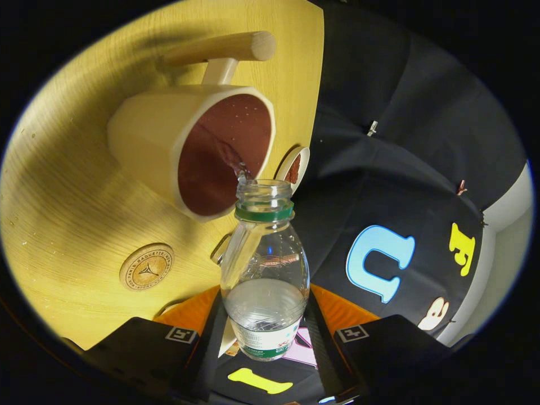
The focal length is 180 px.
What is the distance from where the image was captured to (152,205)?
165 millimetres

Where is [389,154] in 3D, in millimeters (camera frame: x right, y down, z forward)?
(641, -300, 810)

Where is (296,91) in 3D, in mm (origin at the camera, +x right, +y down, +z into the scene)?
(61, -287, 342)

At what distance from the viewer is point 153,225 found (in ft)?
0.582

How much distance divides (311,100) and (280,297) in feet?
1.802

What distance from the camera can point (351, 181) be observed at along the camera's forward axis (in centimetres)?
78.6

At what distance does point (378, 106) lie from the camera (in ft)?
2.300

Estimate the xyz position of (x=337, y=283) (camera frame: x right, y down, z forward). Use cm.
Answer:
(24.0, 32.3, 55.6)

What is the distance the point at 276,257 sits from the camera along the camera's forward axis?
9.5cm

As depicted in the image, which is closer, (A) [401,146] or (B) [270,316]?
(B) [270,316]

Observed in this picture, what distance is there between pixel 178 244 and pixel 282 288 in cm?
19.9

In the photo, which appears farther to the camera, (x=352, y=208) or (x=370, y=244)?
(x=352, y=208)

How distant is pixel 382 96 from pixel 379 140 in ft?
0.963

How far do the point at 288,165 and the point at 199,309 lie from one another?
44.1 centimetres

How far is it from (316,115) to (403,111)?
19.88 inches

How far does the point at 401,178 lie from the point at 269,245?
3.226 feet

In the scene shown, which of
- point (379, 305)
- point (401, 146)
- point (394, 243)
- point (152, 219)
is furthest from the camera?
point (401, 146)

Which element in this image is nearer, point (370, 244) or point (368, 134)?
point (370, 244)

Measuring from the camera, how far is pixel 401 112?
0.653m

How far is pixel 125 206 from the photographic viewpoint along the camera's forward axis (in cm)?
13.2

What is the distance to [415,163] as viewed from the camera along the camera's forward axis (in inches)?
29.88

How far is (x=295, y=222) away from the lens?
691 mm

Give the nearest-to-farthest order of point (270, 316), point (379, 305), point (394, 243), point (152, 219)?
point (270, 316) < point (152, 219) < point (379, 305) < point (394, 243)
